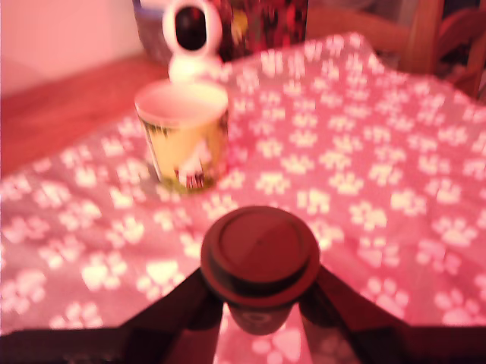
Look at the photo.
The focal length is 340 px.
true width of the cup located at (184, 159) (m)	0.070
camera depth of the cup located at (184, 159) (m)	0.302
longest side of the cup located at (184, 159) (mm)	108
